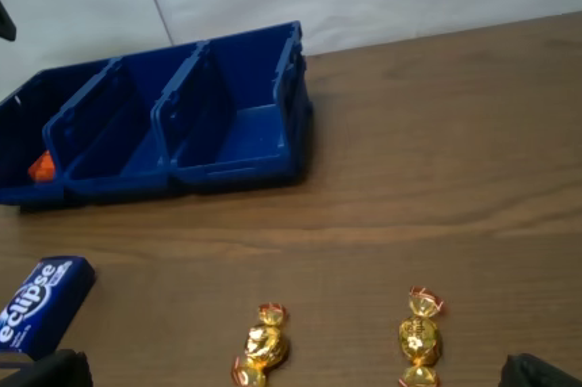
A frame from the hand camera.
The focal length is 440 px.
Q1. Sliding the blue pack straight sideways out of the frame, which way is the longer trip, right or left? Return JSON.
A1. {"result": "right"}

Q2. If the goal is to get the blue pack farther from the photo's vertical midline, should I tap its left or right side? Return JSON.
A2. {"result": "right"}

